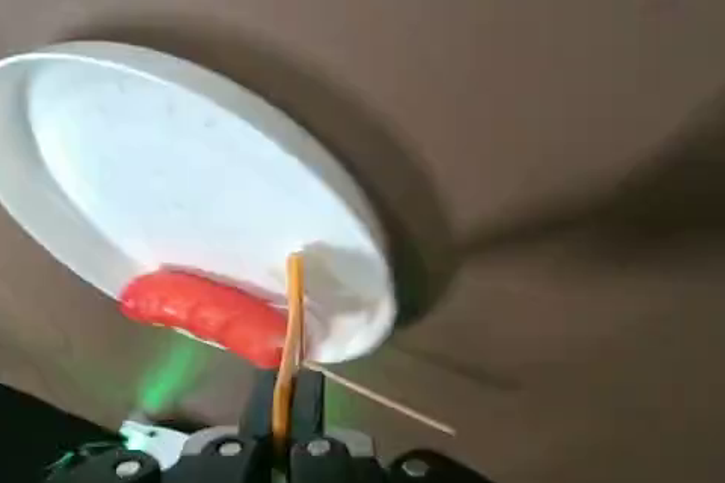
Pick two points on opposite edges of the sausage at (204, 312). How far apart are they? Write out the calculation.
True size ≈ 2.9 cm
Edges: (195, 338), (217, 281)
Size in the image = √((217 − 195)² + (338 − 281)²) = 61 px
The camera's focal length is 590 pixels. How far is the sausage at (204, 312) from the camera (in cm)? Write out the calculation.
Depth = focal length × true size ÷ size in the image = 590 × 2.9 ÷ 61 = 28.0 cm
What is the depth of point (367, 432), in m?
0.375
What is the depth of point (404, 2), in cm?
14.1
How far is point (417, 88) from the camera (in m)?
0.159
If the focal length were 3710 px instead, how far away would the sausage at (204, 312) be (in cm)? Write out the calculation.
Depth = focal length × true size ÷ size in the image = 3710 × 2.9 ÷ 61 = 176.4 cm
